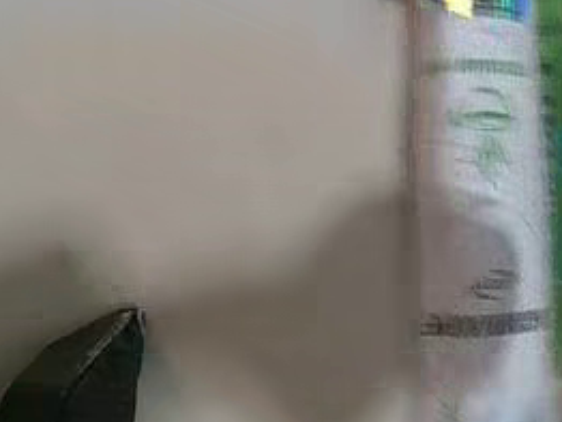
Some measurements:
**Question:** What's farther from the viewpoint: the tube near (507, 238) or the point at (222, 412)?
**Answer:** the tube near (507, 238)

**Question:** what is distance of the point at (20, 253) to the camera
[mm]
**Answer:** 100 mm

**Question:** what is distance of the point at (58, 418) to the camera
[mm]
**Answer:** 80 mm

